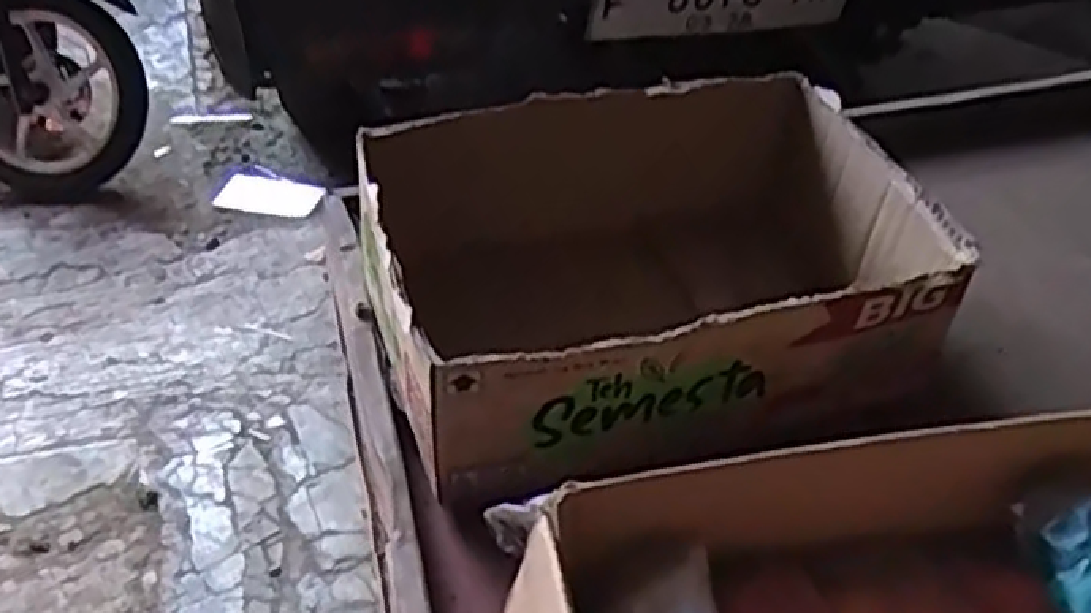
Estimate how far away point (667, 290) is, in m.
0.66
